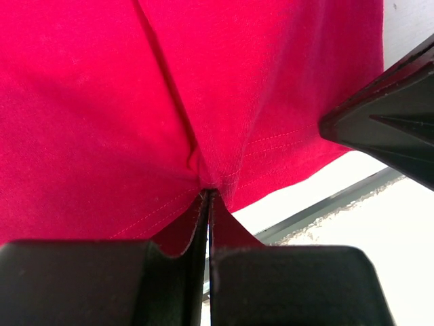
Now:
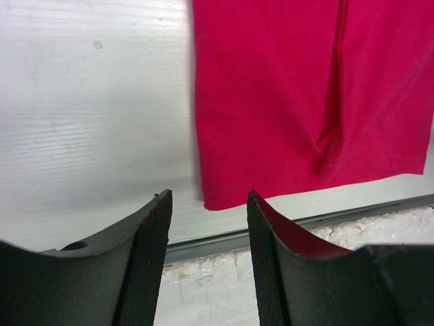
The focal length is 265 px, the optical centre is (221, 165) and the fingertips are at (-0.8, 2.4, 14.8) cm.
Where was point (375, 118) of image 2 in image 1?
[264, 99]
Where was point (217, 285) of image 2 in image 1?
out of view
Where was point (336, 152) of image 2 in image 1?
[205, 175]
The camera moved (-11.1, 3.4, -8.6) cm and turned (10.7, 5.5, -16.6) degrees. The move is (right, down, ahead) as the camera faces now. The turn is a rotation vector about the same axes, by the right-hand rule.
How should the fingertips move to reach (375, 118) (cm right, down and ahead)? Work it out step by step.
In image 1: (264, 99)
Lens distortion: small
Corrected for the turn = (264, 99) rotated by (-10.7, -5.5, 16.6) degrees = (247, 160)
Disparity in x = 247 − 375 = -128 px
Pixels from centre = 247 − 221 = 26 px
Depth = (focal length × move right − pixels from centre × move ahead) / disparity = (265 × (-11.1) − 26 × (-8.6)) / (-128) = (-2941.5 − (-223.6)) / (-128) = -2717.9 / (-128) = 21.2 cm
Right of the camera ≈ 12.5 cm
Down from the camera ≈ -3.8 cm
From the fingertips = (right, down, depth) − fingertips = (12.5, -3.8, 21.2) − (-0.8, 2.4, 14.8) = (13.3, -6.2, 6.4) cm
Is that point where the fingertips would close? no
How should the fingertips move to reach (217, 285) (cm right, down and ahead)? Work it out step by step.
In image 1: out of view, so can't triangulate
Depth by eye ≈ 23.1 cm
Right of the camera = (x − centre x) × depth / focal length = (217 − 221) × 23.1 / 265 = -0.3 cm
Down from the camera = (y − centre y) × depth / focal length = (285 − 165) × 23.1 / 265 = 10.5 cm
From the fingertips = (right, down, depth) − fingertips = (-0.3, 10.5, 23.1) − (-0.8, 2.4, 14.8) = (0.5, 8.1, 8.3) cm
Is that point where the fingertips would close? no
